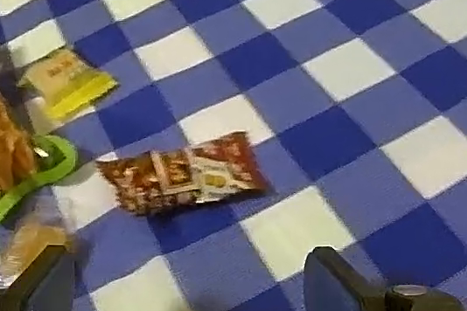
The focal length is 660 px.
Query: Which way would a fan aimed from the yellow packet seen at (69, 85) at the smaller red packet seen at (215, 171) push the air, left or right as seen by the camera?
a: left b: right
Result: b
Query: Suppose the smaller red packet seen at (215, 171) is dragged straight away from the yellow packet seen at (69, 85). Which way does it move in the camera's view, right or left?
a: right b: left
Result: a
